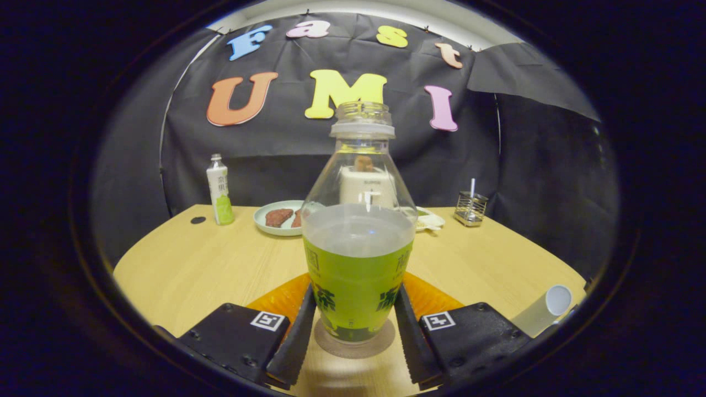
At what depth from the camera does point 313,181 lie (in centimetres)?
63.7

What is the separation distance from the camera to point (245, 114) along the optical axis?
506 millimetres

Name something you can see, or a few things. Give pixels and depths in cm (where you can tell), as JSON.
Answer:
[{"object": "round brown coaster", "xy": [331, 345]}, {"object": "white appliance", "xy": [367, 184], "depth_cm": 8.5}, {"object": "small dark disc", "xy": [197, 219]}, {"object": "flat orange mat", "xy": [282, 300], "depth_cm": 9.0}, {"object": "small white-and-green bottle", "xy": [219, 191], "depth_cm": 37.2}, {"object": "white cup", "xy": [543, 311]}]

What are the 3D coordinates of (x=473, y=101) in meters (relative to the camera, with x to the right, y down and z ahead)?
(0.645, -0.648, 0.662)

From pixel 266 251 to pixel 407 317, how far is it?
33.9cm

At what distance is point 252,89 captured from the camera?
0.477 m

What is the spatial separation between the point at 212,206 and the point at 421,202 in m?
0.936

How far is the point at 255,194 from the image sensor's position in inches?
23.78

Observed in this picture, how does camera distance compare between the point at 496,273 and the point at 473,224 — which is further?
the point at 473,224

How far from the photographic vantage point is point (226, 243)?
0.323 metres

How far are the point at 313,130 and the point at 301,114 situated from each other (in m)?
0.091

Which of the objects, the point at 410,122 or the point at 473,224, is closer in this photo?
the point at 473,224

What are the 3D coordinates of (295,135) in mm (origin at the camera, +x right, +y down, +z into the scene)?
(-230, -282, 587)

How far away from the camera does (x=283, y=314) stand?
76mm

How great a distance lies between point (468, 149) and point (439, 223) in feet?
1.904

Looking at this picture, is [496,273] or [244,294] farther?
[496,273]

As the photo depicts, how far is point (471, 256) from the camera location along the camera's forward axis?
1.059ft

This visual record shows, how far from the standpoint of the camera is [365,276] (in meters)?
0.081
